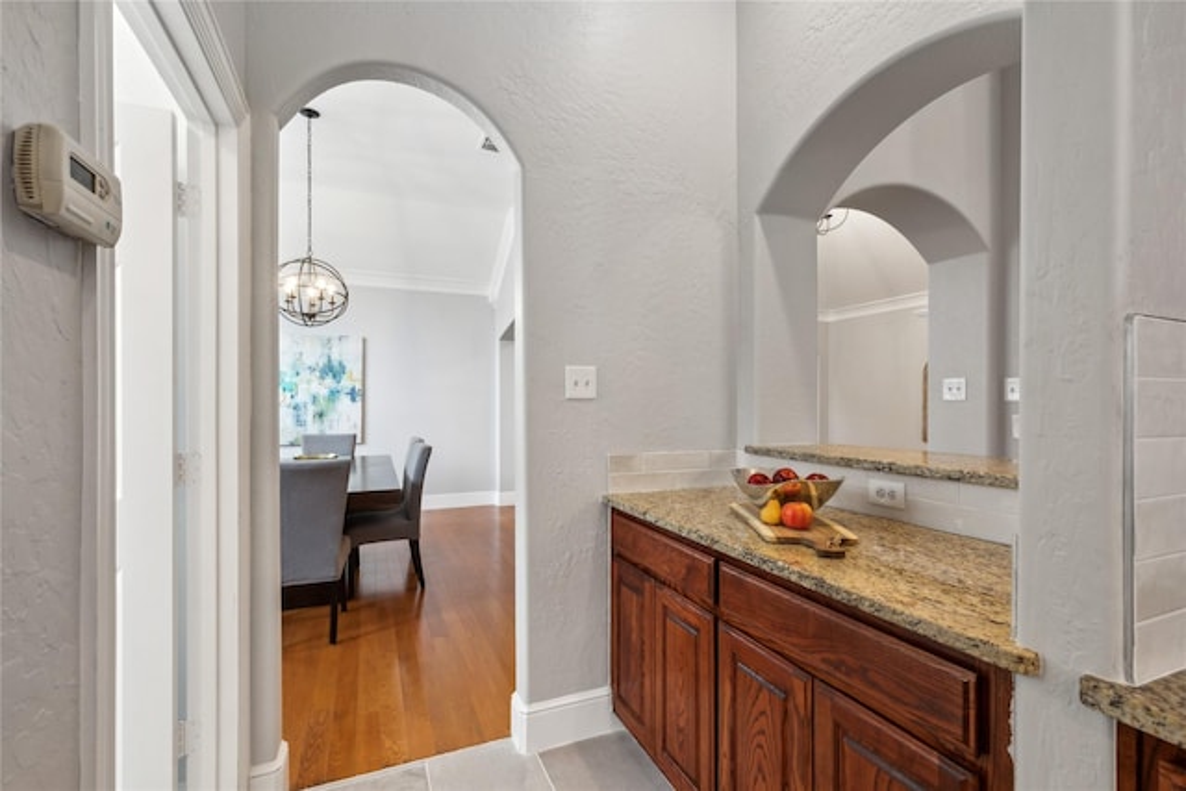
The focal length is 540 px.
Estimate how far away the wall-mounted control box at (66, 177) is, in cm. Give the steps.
Opposite edges: (11, 153), (123, 212)
True span ≈ 13.0 cm
Span in the image = √((123 − 11)² + (212 − 153)²) = 127 px
Depth = focal length × true span ÷ span in the image = 540 × 13.0 ÷ 127 = 55.3 cm
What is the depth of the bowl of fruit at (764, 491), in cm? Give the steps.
Opposite edges: (732, 477), (842, 486)
True span ≈ 30.2 cm
Span in the image = √((842 − 732)² + (486 − 477)²) = 110 px
Depth = focal length × true span ÷ span in the image = 540 × 30.2 ÷ 110 = 148.3 cm
